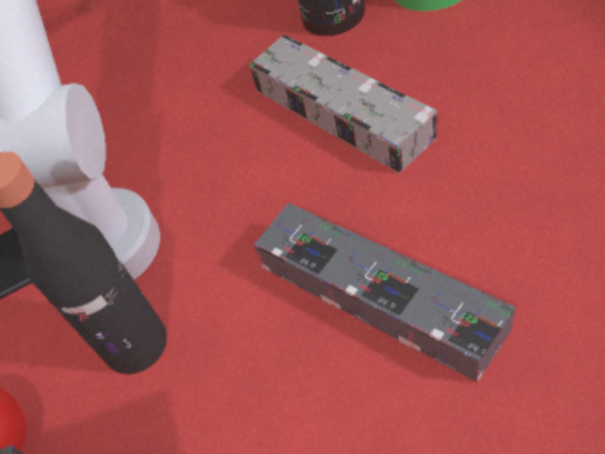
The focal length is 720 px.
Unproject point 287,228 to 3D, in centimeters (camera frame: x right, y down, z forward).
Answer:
(-1.3, 0.2, 59.0)

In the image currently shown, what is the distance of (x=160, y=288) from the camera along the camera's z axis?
62.2 centimetres

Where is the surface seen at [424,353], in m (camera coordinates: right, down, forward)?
(0.089, 0.094, 0.547)

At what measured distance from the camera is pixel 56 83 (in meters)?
0.516

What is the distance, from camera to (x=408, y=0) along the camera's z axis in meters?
0.762

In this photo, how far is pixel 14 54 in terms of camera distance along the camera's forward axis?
48.6cm

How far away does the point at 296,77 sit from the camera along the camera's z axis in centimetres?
69.0

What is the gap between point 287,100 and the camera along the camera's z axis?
2.325 ft

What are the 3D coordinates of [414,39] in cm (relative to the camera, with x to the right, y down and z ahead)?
(10.6, -18.2, 74.4)

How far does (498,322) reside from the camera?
51.5cm

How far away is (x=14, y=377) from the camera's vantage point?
592 millimetres

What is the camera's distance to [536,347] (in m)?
0.541
